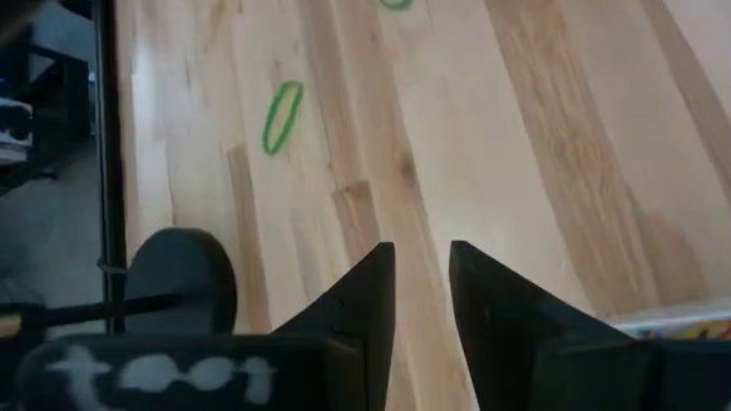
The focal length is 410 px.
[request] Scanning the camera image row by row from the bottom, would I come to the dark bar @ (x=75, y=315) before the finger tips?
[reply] yes
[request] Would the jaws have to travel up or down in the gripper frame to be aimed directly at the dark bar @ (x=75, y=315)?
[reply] down
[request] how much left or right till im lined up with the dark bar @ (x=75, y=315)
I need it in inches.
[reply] 10.8 inches left
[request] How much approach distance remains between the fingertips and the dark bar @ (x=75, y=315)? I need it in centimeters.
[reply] 18.5 centimeters
